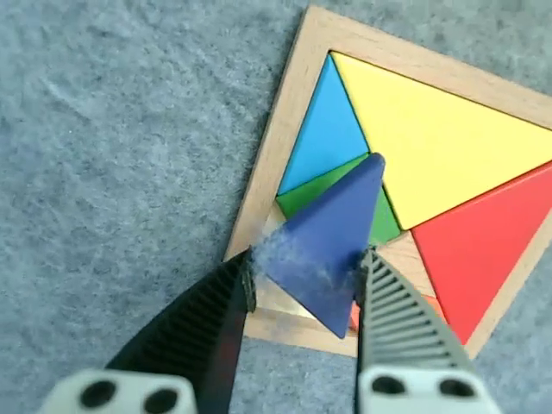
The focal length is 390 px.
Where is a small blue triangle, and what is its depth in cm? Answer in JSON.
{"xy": [330, 138], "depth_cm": 13.1}
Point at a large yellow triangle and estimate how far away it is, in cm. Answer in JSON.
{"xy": [449, 148], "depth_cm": 13.5}
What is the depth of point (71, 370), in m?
0.167
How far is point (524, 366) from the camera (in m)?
0.191
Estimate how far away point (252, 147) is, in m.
0.140
